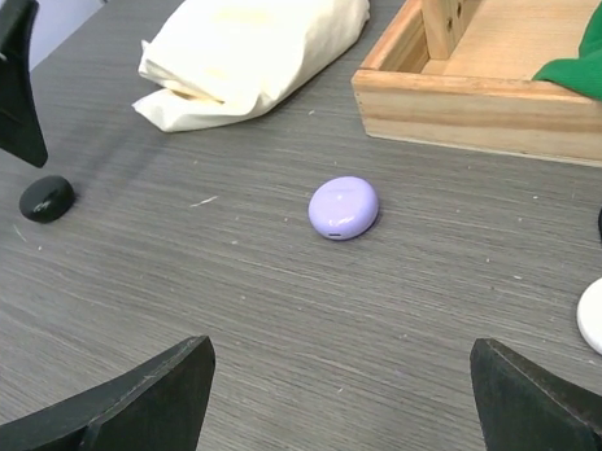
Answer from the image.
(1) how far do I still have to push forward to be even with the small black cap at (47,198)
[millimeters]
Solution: About 266 mm.
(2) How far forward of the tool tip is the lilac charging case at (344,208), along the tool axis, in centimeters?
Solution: About 17.8 cm.
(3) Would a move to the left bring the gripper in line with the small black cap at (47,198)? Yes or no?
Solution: Yes.
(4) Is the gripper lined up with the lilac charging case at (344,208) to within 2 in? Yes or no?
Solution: No.
